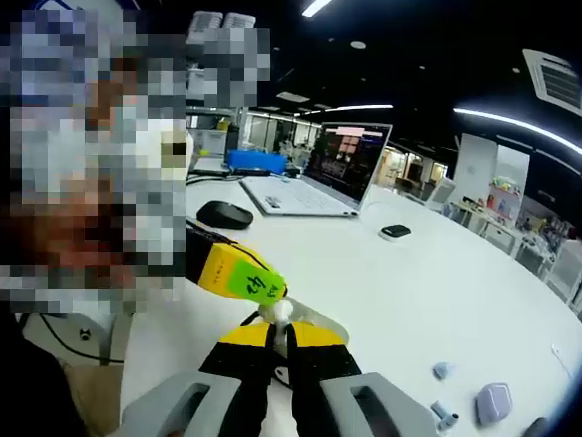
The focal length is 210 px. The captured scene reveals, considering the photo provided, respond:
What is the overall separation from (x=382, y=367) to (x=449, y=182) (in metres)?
2.410

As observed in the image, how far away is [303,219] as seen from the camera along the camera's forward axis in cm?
45.0

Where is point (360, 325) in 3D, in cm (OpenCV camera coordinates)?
(7.2, 11.0, 18.9)

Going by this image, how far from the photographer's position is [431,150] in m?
4.534

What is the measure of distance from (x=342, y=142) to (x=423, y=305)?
53.4cm

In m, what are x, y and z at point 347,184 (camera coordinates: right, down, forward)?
(0.158, -0.095, 0.570)

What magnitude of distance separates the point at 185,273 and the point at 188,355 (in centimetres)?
8.6

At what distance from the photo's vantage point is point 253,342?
0.261 ft

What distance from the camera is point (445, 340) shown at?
6.50 inches

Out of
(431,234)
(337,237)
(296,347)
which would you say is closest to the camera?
(296,347)

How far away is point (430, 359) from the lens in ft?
0.467

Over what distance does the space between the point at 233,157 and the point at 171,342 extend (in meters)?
0.905

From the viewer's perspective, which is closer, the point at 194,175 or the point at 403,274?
the point at 403,274

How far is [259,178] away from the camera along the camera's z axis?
0.707m

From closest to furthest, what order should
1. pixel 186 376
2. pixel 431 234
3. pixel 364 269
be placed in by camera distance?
pixel 186 376 < pixel 364 269 < pixel 431 234

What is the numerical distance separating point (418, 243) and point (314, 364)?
48.7 cm

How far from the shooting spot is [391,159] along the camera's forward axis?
194.48 inches

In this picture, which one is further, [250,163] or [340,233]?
[250,163]

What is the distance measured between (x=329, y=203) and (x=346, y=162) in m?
0.143

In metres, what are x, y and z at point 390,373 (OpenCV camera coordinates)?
(0.089, 0.135, 0.132)

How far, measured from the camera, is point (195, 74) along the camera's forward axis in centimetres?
138.4

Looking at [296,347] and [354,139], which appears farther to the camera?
[354,139]

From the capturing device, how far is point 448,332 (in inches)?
6.97
